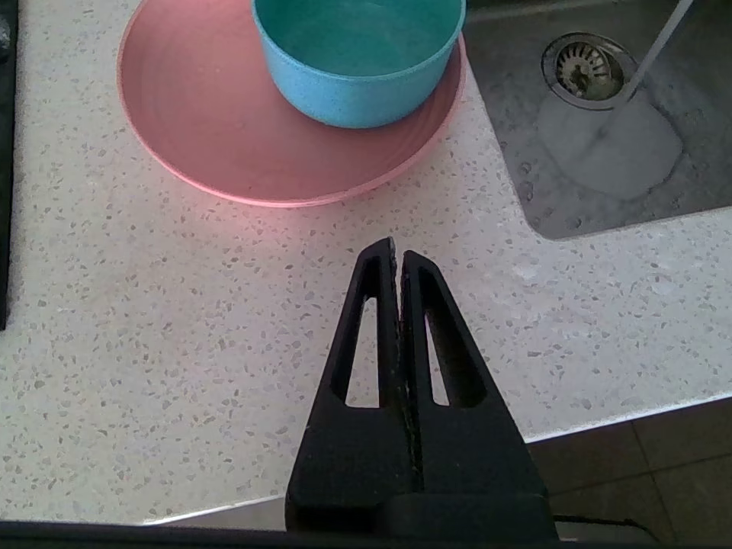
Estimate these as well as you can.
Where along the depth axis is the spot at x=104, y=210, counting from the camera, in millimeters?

Approximately 285mm.

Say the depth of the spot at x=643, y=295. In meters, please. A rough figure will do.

Approximately 0.28m.

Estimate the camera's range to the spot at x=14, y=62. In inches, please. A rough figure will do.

Approximately 13in.

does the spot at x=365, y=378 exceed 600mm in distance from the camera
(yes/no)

No.

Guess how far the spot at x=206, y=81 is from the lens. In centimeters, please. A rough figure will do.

Approximately 30cm.

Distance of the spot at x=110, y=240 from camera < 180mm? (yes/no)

No.

